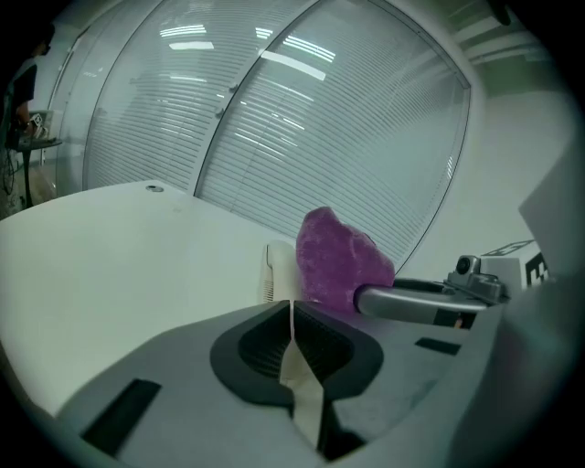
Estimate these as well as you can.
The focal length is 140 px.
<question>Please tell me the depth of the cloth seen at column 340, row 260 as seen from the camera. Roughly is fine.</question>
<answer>0.11 m.</answer>
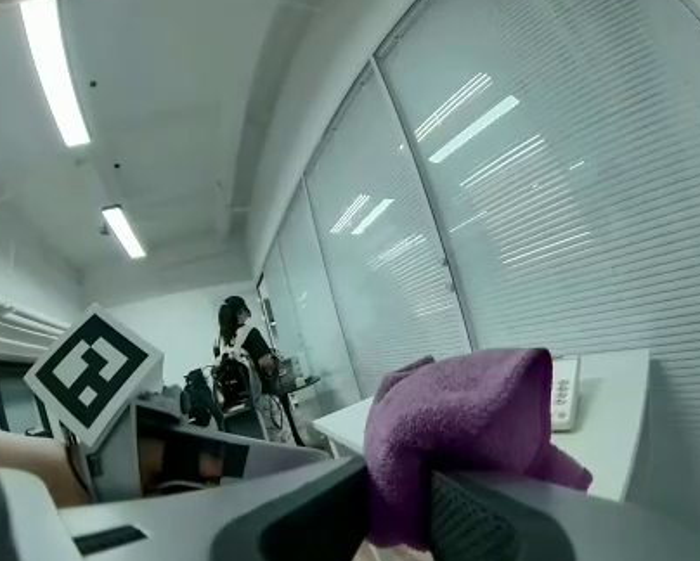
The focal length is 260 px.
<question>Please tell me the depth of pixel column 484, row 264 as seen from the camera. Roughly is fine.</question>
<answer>0.88 m.</answer>
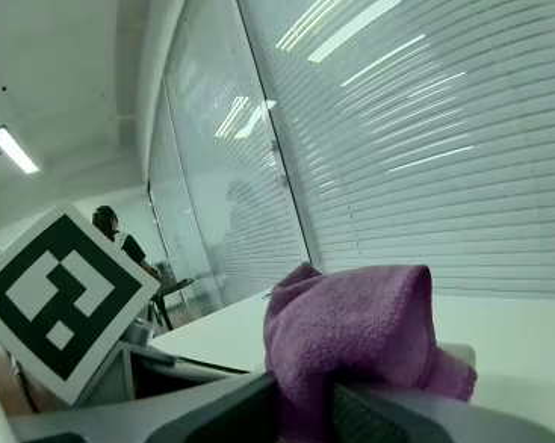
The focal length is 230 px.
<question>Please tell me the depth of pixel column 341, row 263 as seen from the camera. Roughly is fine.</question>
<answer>0.59 m.</answer>
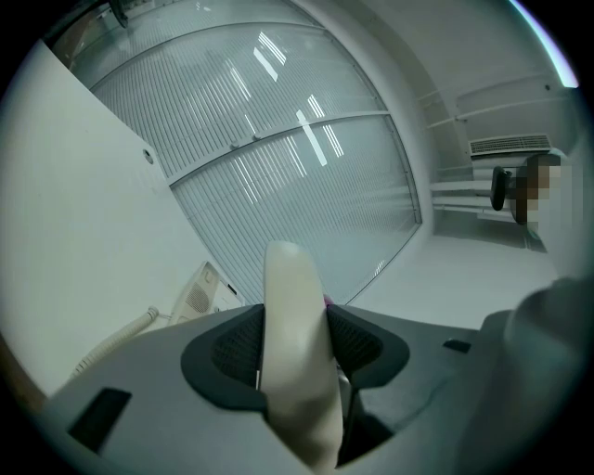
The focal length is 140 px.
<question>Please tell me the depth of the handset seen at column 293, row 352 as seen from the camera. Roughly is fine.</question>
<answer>0.07 m.</answer>
